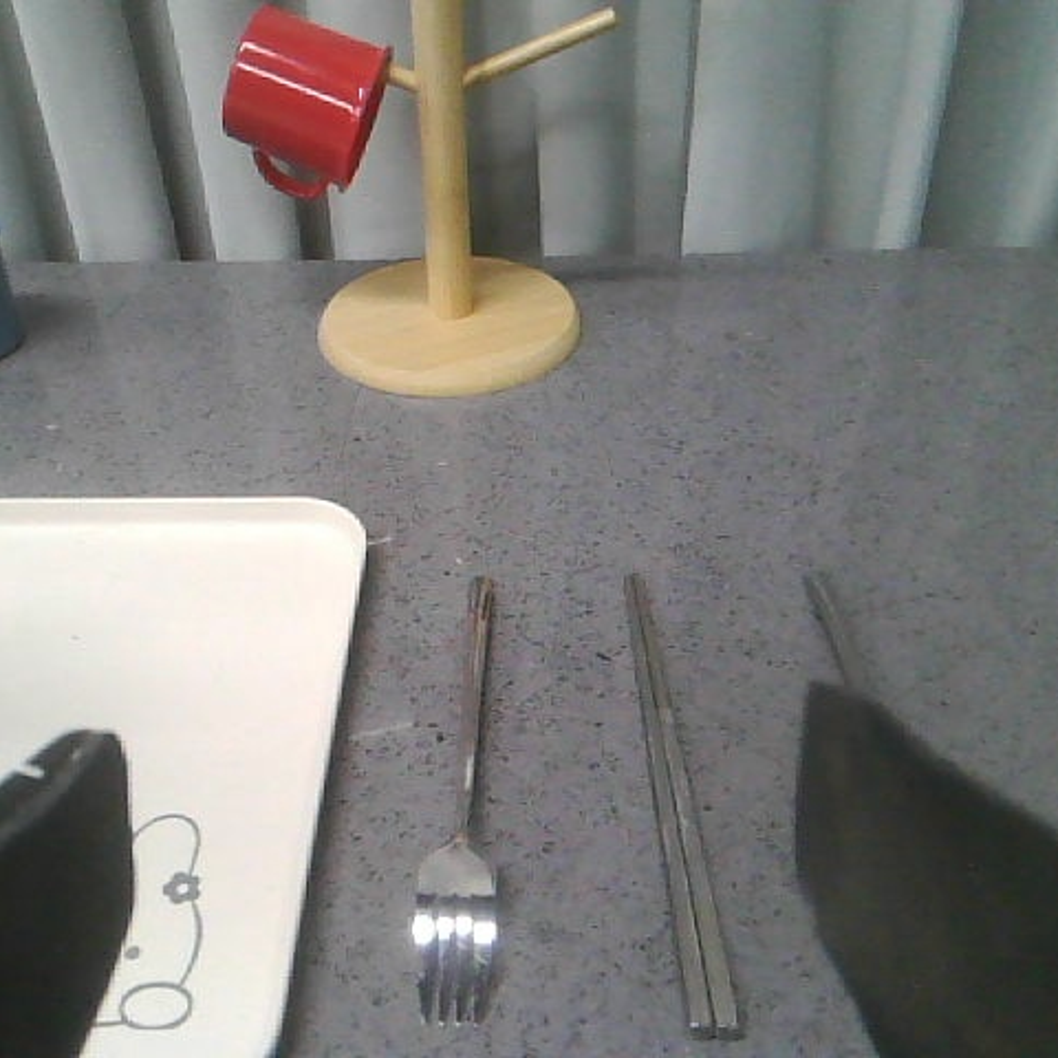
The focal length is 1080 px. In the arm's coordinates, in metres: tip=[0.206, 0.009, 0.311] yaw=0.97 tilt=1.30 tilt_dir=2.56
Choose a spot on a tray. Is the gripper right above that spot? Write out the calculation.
Tray: pixel (184, 627)
Spot straight below the gripper: below the image
Error right in the image ≈ -0.127 m
Error up in the image ≈ 0.246 m
Image right, in the arm's axes = (cos(yaw), sin(yaw)) = (cos(0.97), sin(0.97)) = (0.565, 0.825)
Image up, in the arm's axes = (-sin(yaw), cos(yaw)) = (-0.825, 0.565)
Move = error right × image right + error up × image up = -0.127 × (0.565, 0.825) + 0.246 × (-0.825, 0.565) = (-0.275, 0.034) m
New position = tip + move = (0.206, 0.009) + (-0.275, 0.034) = (-0.069, 0.043) m
Distance to move = √((-0.275)² + 0.034²) = 0.277 m
Lined up (within 0.02 m)? 0.277 ≥ 0.02, so no
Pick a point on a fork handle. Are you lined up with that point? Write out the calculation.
Fork handle: pixel (483, 594)
Spot straight below the gripper: below the image
Error right in the image ≈ -0.007 m
Error up in the image ≈ 0.260 m
Image right, in the arm's axes = (cos(yaw), sin(yaw)) = (cos(0.97), sin(0.97)) = (0.565, 0.825)
Image up, in the arm's axes = (-sin(yaw), cos(yaw)) = (-0.825, 0.565)
Move = error right × image right + error up × image up = -0.007 × (0.565, 0.825) + 0.260 × (-0.825, 0.565) = (-0.218, 0.141) m
New position = tip + move = (0.206, 0.009) + (-0.218, 0.141) = (-0.012, 0.150) m
Distance to move = √((-0.218)² + 0.141²) = 0.260 m
Lined up (within 0.02 m)? 0.260 ≥ 0.02, so no
